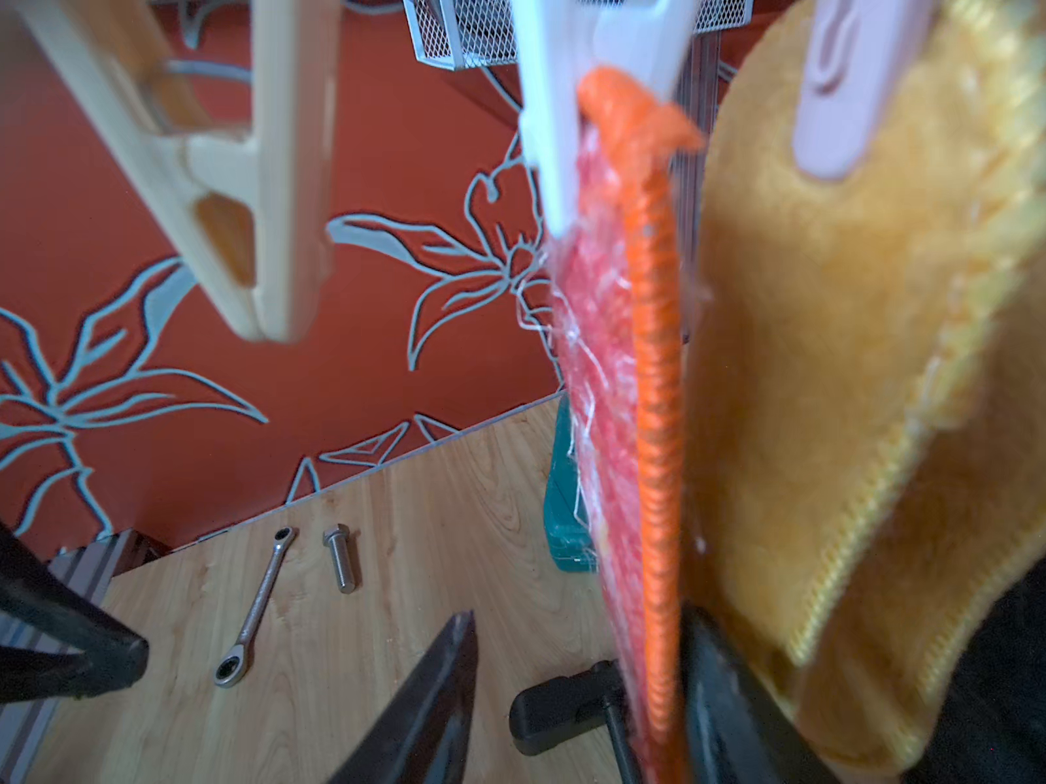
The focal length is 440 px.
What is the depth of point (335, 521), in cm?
45.5
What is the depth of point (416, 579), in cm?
39.4
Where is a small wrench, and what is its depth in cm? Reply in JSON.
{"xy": [231, 668], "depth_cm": 35.1}
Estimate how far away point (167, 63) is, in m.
0.065
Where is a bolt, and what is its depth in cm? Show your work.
Pixel: (336, 537)
Edge pixels: (334, 526), (344, 593)
Apparent size = √((344 − 334)² + (593 − 526)²) = 68 px
Physical size ≈ 6.4 cm
Distance from the camera = focal length × physical size / apparent size = 440 × 6.4 / 68 = 41.4 cm
